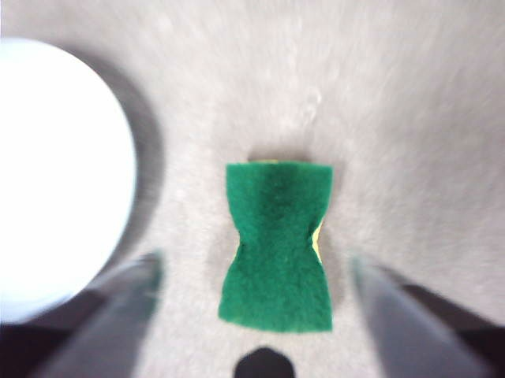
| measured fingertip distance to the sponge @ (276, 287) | 3.1 inches. |
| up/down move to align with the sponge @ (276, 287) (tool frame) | Down 2.2 inches. |
